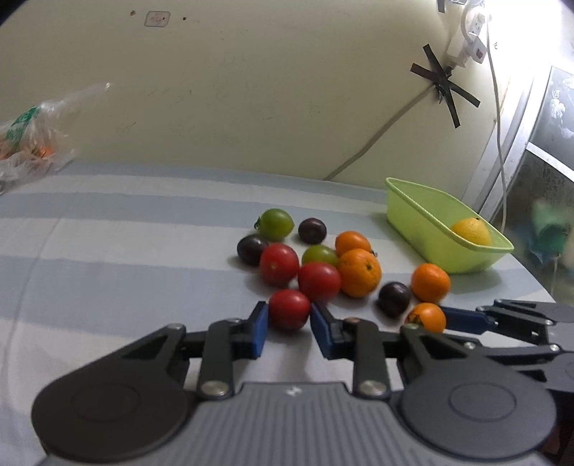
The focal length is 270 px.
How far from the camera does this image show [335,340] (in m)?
0.10

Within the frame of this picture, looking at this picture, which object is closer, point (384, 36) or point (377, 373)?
point (377, 373)

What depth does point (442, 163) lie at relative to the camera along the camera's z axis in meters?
0.52

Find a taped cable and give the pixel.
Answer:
(387, 126)

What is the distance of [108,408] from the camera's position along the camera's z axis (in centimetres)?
4.4

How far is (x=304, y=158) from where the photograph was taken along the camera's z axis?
1.403ft

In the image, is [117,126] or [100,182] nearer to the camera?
[100,182]

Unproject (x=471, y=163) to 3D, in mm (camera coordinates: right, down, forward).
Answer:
(453, -211, 550)

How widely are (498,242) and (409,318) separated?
263mm

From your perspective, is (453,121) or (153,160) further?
(453,121)

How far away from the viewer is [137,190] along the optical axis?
0.26 metres

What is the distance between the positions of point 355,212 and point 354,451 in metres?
0.34

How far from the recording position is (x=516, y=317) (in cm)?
14.5

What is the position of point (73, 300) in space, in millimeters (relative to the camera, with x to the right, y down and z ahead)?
(-143, 36, 126)

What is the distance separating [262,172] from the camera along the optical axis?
413 millimetres

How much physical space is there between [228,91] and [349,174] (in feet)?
0.85

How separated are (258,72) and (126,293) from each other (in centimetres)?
32.7

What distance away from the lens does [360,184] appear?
0.49 metres
